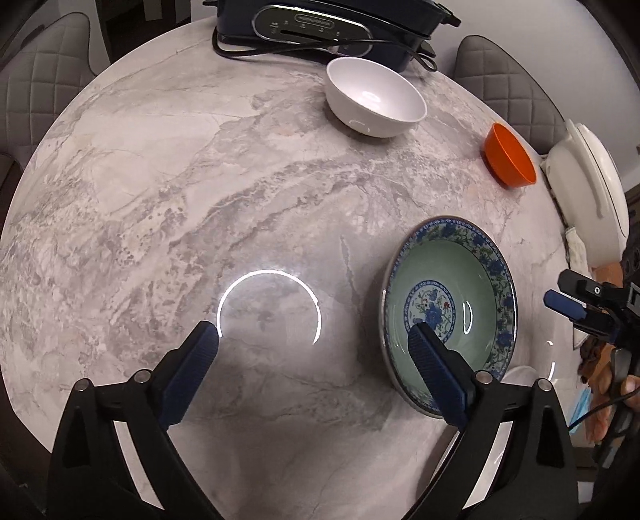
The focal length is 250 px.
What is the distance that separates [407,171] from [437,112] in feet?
0.568

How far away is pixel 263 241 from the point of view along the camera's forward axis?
181 millimetres

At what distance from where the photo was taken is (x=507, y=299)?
0.548ft

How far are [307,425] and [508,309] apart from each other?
0.636ft

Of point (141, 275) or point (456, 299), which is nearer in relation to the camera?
point (141, 275)

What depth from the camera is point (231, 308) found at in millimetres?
162

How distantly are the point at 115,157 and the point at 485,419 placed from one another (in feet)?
1.002

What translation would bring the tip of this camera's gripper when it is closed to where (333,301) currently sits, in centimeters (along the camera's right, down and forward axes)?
(1.6, -0.2, 5.0)

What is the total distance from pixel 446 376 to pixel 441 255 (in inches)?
5.47

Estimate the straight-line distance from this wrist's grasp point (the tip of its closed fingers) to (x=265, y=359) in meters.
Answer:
0.055

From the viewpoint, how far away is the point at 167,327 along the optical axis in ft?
0.485

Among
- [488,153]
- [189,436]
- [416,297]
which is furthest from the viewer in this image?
[488,153]

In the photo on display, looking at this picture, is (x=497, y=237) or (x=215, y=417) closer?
(x=215, y=417)

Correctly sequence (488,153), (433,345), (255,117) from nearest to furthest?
(433,345) < (255,117) < (488,153)

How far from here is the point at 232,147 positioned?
19.8 centimetres

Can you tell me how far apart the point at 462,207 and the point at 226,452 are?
32.9 centimetres

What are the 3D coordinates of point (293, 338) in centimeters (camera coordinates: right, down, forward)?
(-1.4, 5.7, 16.6)

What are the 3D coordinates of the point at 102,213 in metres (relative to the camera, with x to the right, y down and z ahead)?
(-0.182, -0.037, 0.154)

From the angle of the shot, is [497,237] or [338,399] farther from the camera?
[497,237]

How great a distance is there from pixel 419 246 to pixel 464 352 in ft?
0.361

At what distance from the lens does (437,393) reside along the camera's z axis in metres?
0.075

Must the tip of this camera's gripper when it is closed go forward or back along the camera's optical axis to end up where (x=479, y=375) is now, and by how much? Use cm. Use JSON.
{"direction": "back", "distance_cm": 6.6}

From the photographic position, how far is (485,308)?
0.600 feet

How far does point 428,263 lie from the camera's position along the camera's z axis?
189 millimetres

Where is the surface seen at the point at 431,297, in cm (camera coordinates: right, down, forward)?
(10.1, 3.4, 19.0)

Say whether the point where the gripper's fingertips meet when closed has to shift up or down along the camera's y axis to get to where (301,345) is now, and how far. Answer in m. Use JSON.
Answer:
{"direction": "down", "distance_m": 0.027}

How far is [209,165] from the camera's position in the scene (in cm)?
18.8
